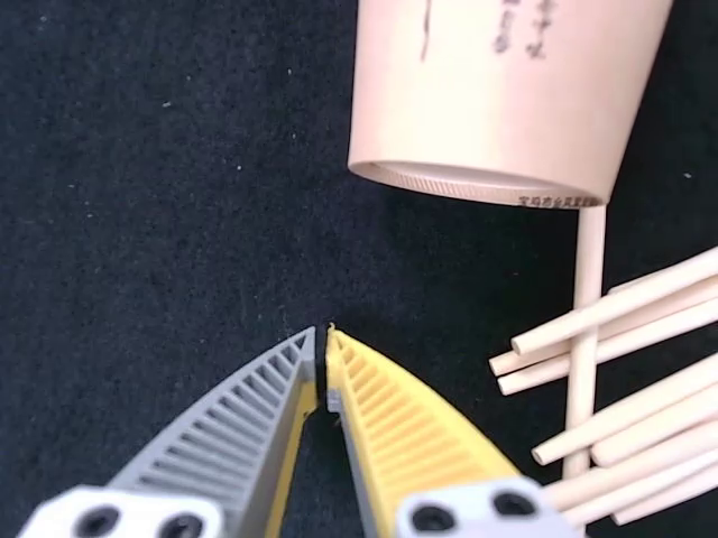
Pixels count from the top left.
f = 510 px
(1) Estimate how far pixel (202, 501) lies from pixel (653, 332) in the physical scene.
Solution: 12.6 cm
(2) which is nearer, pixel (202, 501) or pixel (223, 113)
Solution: pixel (202, 501)
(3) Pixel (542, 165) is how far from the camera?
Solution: 9.9 cm
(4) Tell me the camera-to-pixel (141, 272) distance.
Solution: 16.6 cm
